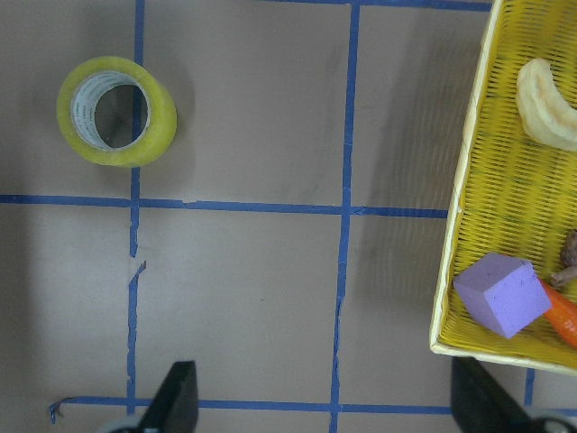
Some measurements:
the surface at x=166, y=172 → the surface at x=223, y=101 length:
10.4 centimetres
yellow tray in frame:
1
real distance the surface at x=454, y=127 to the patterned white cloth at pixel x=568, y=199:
Not in the image
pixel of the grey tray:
No grey tray visible
